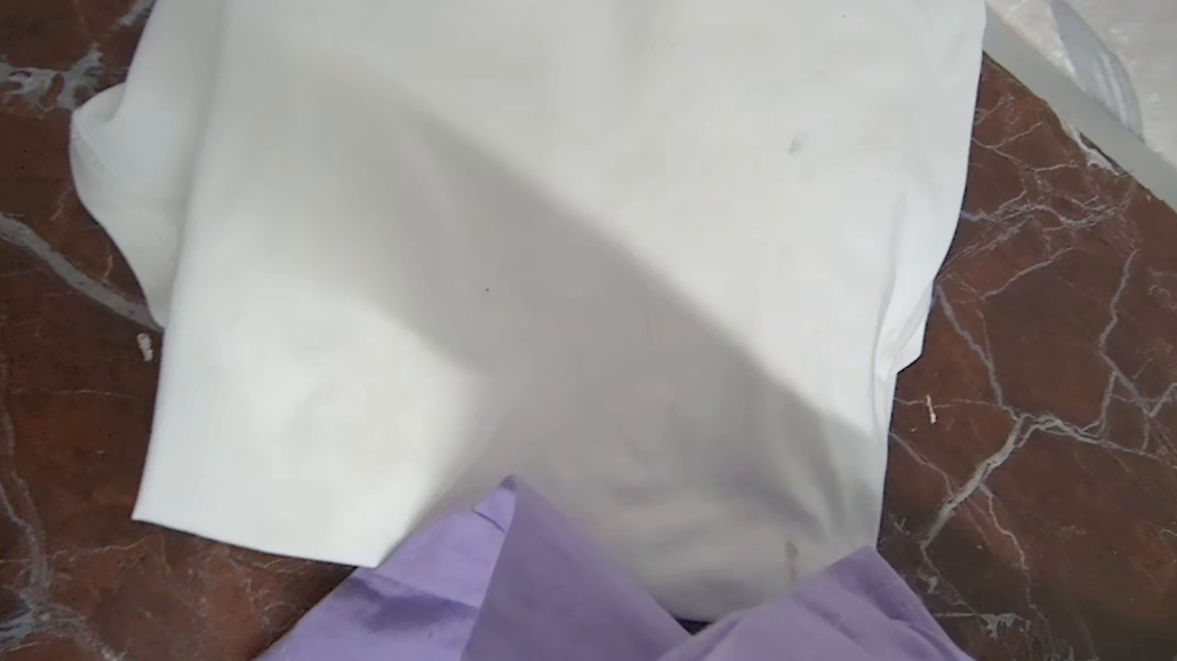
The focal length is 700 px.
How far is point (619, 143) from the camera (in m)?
0.250
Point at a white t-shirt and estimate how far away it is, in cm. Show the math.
Pixel: (528, 211)
Endpoints: (95, 96), (929, 309)
Size in the image = √((929 - 95)² + (309 - 96)²) = 861 px
Physical size ≈ 31.1 cm
Depth = focal length · physical size / size in the image = 700 · 31.1 / 861 = 25.3 cm
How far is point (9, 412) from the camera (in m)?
0.224
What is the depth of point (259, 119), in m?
0.206
